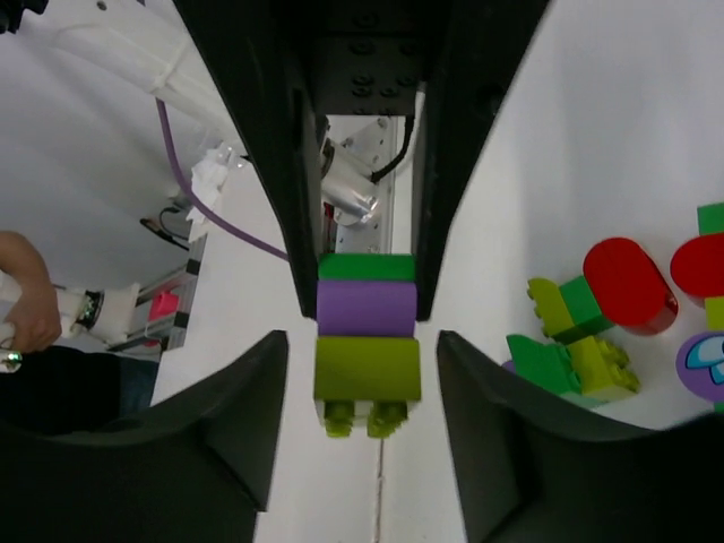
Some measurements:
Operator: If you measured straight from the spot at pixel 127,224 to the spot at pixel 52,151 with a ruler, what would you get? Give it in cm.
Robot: 39.0 centimetres
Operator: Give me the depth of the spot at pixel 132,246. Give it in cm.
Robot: 163.8 centimetres
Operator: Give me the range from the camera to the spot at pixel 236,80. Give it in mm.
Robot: 107 millimetres
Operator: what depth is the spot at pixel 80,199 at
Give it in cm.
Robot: 136.1 centimetres
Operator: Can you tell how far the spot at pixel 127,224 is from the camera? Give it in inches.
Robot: 59.4 inches
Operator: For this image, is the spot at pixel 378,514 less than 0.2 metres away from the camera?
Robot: No
